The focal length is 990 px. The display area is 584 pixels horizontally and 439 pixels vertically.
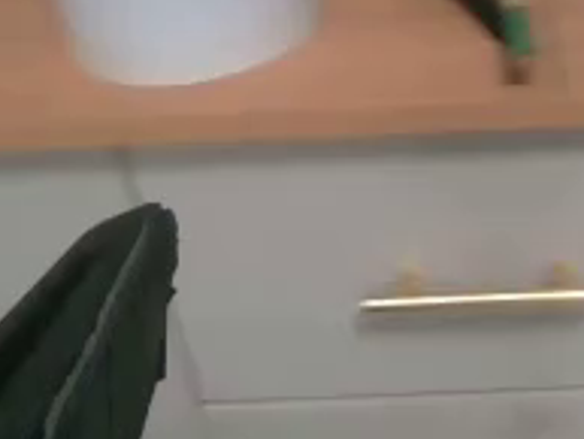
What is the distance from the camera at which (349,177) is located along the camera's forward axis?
0.553m

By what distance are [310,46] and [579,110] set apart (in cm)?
15.5

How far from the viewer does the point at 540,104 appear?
49.9 cm

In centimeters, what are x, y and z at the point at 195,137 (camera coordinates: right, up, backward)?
(-4.6, 4.1, -52.8)

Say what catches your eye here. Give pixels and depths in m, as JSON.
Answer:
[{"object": "drawers", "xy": [482, 298], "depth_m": 0.584}]

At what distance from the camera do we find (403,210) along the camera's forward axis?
0.563m

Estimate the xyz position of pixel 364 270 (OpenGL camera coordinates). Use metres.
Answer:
(0.045, -0.031, -0.596)

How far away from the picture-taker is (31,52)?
0.589 metres

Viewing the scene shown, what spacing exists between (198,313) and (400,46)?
0.209 m

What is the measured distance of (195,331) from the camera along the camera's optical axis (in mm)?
648

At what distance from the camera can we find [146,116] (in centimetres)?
52.7

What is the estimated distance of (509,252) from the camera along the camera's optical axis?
1.882 feet

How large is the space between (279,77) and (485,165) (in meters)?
0.119

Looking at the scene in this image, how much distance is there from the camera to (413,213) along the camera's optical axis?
56.4 cm

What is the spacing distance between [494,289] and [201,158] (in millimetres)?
189
